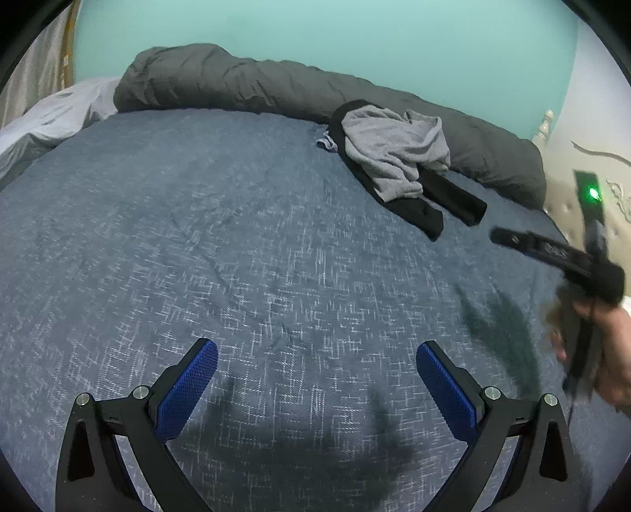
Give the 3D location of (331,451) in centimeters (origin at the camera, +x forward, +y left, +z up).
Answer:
(13.3, -1.1, -12.8)

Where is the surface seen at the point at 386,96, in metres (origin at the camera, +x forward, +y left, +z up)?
(0.633, -0.233, 0.568)

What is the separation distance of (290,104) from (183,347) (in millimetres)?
683

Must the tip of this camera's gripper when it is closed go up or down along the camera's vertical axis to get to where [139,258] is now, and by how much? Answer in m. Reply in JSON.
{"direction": "up", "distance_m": 0.044}

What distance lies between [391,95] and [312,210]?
0.658m

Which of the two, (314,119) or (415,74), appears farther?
(415,74)

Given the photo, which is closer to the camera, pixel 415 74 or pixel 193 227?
pixel 193 227

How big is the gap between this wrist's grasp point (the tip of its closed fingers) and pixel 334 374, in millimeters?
68

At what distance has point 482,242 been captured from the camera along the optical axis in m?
0.410

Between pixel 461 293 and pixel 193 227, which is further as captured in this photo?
pixel 461 293

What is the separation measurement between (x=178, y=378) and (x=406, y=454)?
17.2 centimetres

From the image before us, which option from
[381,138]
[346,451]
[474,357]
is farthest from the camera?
[381,138]

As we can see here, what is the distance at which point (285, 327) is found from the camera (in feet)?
0.633

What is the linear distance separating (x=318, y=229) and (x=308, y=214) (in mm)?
30

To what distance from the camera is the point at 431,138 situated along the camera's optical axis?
483 mm

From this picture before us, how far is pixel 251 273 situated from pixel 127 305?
0.122m

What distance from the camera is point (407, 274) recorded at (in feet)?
0.910

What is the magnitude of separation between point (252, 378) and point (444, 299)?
231mm

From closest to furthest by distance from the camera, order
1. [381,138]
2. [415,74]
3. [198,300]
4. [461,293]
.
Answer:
[198,300]
[461,293]
[381,138]
[415,74]

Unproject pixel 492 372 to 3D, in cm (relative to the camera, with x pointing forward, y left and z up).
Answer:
(20.5, -20.3, -12.0)

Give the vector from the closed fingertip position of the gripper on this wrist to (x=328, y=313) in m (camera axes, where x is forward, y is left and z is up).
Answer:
(0.083, -0.012, -0.006)

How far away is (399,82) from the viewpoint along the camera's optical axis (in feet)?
2.456

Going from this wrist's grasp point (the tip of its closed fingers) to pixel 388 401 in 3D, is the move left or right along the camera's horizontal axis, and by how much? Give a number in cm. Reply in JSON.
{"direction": "right", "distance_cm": 5.9}

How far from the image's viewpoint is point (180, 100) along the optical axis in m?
0.532

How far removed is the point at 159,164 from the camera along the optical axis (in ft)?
1.067

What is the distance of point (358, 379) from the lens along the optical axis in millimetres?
177

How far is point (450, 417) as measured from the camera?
6.9cm
